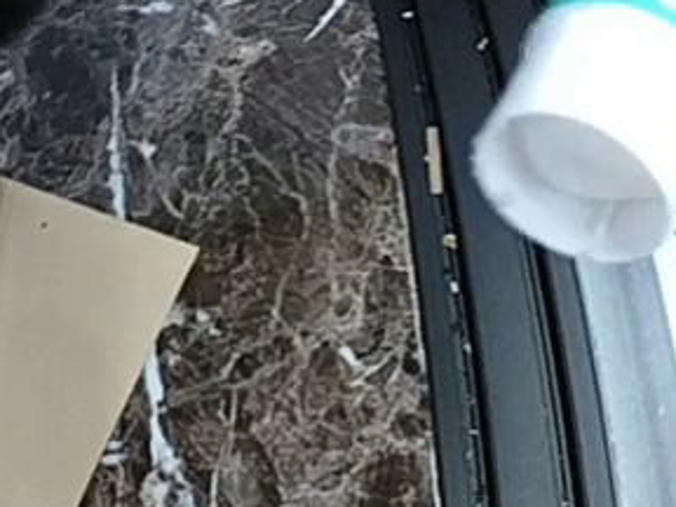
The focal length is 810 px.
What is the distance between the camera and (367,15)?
0.34 m

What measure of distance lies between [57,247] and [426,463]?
16.3 centimetres

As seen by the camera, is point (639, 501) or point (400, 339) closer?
point (639, 501)

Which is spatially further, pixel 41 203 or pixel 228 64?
pixel 228 64

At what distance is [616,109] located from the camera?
68 millimetres

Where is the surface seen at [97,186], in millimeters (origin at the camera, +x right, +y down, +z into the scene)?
(-98, -27, 319)

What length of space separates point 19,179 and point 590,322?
0.24 m

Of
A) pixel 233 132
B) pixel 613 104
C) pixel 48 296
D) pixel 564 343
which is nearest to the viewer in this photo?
pixel 613 104

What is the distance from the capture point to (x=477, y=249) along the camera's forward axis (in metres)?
0.29

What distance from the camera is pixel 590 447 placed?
26.2 centimetres

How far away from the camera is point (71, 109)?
1.104 ft

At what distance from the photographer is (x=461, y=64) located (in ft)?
1.07

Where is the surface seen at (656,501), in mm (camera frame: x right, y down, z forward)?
(109, 84, 252)

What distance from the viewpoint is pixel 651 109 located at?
0.07 metres

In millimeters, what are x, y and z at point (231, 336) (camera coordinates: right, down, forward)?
(-38, 30, 290)

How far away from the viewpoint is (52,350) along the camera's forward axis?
28.9 centimetres

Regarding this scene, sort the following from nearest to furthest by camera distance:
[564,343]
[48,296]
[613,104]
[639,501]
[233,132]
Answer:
[613,104]
[639,501]
[564,343]
[48,296]
[233,132]

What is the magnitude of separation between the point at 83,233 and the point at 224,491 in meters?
0.12

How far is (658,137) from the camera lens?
6.8 centimetres

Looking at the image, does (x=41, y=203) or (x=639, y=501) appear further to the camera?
(x=41, y=203)

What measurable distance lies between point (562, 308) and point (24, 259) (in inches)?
8.14

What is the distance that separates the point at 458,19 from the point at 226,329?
0.16 m

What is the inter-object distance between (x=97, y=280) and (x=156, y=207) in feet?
0.12
